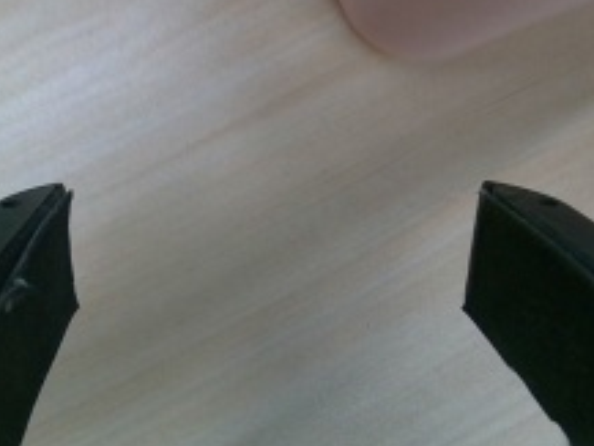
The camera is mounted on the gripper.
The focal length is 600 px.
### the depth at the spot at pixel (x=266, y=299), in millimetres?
159 millimetres

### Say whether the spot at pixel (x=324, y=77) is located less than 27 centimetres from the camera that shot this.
yes

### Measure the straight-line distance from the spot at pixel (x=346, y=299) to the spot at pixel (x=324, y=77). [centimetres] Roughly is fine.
6 centimetres

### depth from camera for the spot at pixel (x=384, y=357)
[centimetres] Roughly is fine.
17 centimetres

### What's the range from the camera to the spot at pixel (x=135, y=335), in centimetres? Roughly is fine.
15 centimetres

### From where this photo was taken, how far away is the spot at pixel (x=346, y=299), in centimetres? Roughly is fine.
17 centimetres

